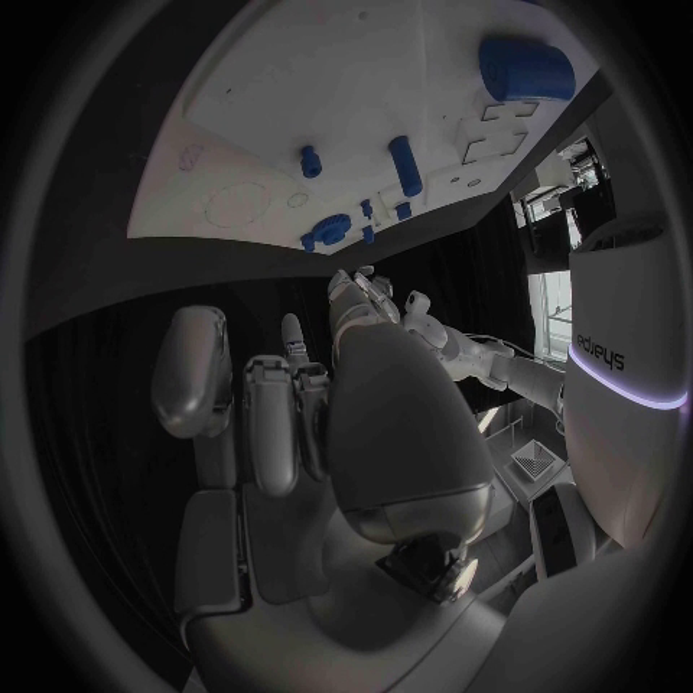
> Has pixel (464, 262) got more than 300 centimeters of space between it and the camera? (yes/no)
no
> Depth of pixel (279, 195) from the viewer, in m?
Roughly 0.160 meters.
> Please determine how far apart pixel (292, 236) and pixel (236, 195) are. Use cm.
It comes to 13.3 centimeters.
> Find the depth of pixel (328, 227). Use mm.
Its depth is about 250 millimeters.
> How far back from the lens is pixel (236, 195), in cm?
Somewhere near 13.2 centimeters.
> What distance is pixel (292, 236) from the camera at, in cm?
That's 26.1 centimeters.
